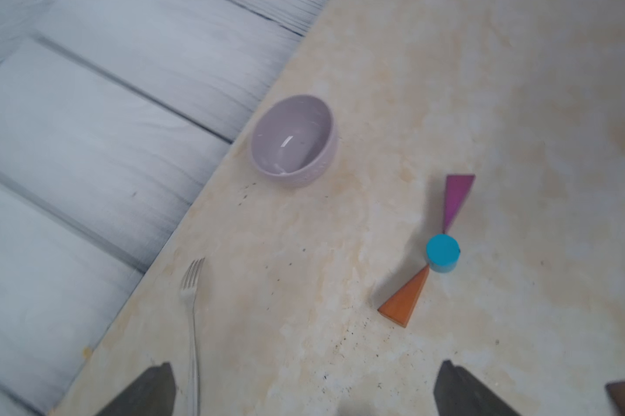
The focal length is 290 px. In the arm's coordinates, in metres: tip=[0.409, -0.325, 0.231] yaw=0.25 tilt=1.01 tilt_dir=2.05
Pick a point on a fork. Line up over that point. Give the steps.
Fork: pixel (192, 339)
Where the gripper would land: (375, 377)
Error right in the picture ≈ -0.206 m
Error up in the picture ≈ 0.038 m
Picture right, in the arm's axes = (cos(yaw), sin(yaw)) = (cos(0.25), sin(0.25)) = (0.969, 0.247)
Picture up, in the arm's axes = (-sin(yaw), cos(yaw)) = (-0.247, 0.969)
Move = error right × picture right + error up × picture up = -0.206 × (0.969, 0.247) + 0.038 × (-0.247, 0.969) = (-0.209, -0.014) m
Goal = tip + move = (0.409, -0.325) + (-0.209, -0.014) = (0.200, -0.339) m
Distance to move = √((-0.209)² + (-0.014)²) = 0.209 m
Lined up before moving (within 0.02 m)? 0.209 ≥ 0.02, so no
